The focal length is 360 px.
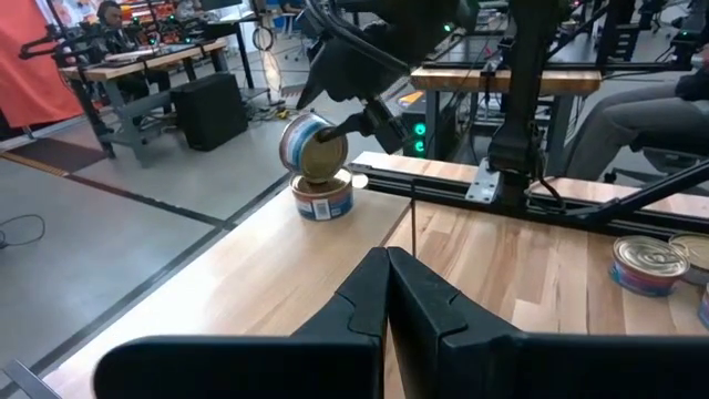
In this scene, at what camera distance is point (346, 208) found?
48.6 cm

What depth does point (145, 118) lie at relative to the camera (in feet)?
11.32

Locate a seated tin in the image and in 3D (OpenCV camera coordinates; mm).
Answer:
[322, 197], at (-43, -6, 465)

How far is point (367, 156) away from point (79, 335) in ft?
5.34

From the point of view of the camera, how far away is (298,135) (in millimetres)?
448

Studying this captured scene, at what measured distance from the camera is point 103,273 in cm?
197.8

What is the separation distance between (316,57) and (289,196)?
230 millimetres

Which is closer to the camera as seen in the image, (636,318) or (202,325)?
(202,325)

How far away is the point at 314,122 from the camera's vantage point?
1.493 feet

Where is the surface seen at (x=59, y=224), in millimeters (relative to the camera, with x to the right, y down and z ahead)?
(-2068, 153, 2466)

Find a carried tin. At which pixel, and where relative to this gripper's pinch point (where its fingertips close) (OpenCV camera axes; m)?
(308, 150), offset (-0.070, -0.084, 0.337)

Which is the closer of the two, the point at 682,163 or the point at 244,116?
the point at 682,163

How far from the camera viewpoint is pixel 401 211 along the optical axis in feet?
1.58

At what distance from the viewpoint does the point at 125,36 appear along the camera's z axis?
3.18 meters

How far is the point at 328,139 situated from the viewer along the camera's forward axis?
0.44m

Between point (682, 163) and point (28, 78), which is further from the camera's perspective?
point (28, 78)

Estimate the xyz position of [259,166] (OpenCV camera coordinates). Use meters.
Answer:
(-0.797, -0.293, 2.954)

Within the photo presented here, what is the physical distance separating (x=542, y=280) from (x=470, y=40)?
6.985 ft

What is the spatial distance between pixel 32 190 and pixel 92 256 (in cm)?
148.7
